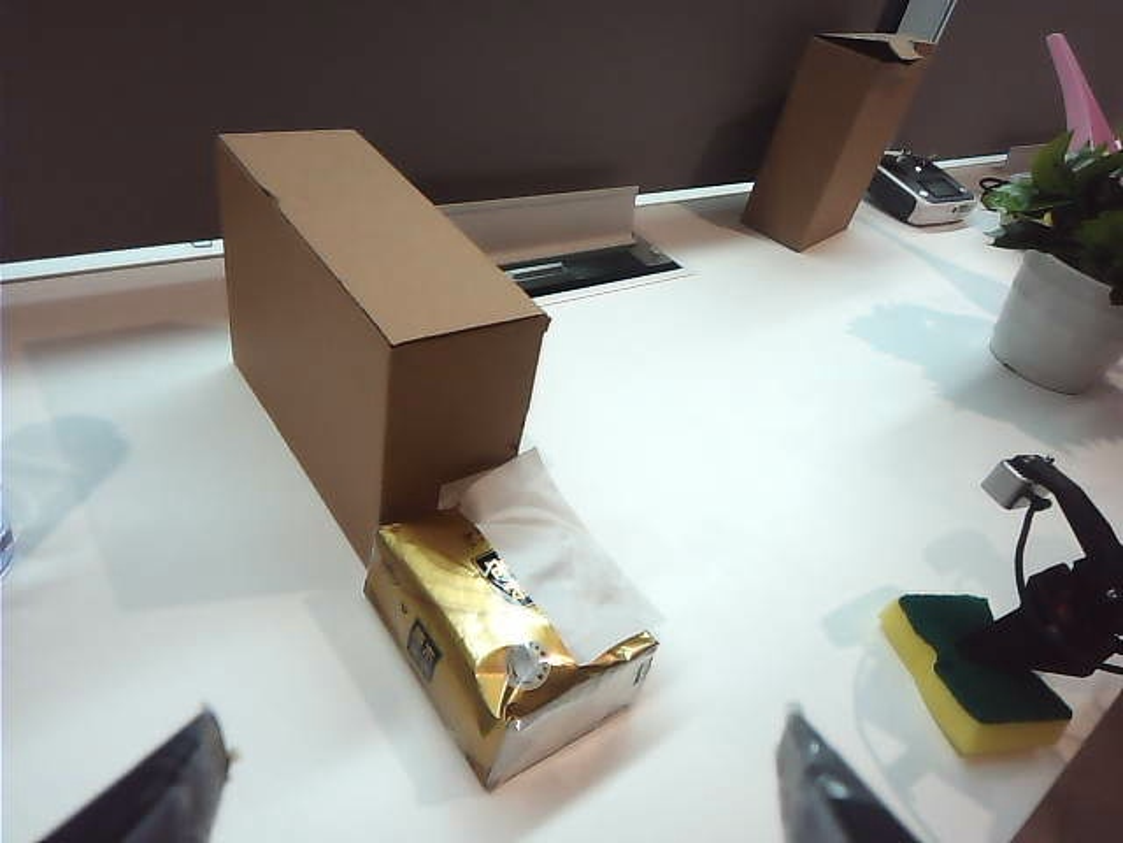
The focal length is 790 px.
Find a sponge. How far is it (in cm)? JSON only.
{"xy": [988, 710], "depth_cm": 46.5}
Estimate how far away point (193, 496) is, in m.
0.491
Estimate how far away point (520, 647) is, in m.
0.384
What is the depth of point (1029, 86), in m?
1.518
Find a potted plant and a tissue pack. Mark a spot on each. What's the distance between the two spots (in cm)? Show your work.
Potted plant: pixel (1058, 332), depth ≈ 84.1 cm
Tissue pack: pixel (513, 692), depth ≈ 37.1 cm
Offset across the image ≈ 58.0 cm
Depth offset = 84.1 − 37.1 = 47.0 cm
Straight-line distance = √(offset across the image² + depth offset²) = √(58.0² + 47.0²) = 74.7 cm
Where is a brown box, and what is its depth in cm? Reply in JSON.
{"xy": [383, 341], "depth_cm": 37.1}
